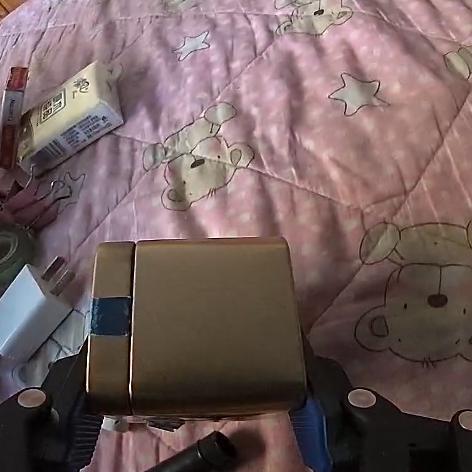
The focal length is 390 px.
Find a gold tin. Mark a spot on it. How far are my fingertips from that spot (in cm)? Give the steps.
Where the fingertips would meet: at (199, 330), depth ≈ 12.9 cm
Gold tin: at (197, 326), depth ≈ 8.8 cm
Forward = object depth - fingertip depth = 8.8 - 12.9 = -4.1 cm
Right of the fingertips ≈ -0.1 cm
Down from the fingertips ≈ -1.3 cm
Total distance = sqrt(forward^2 + right^2 + down^2) = sqrt((-4.1)^2 + (-0.1)^2 + (-1.3)^2) = 4.3 cm
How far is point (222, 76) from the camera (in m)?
0.21
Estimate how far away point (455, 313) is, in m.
0.11
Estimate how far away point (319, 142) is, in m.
0.17
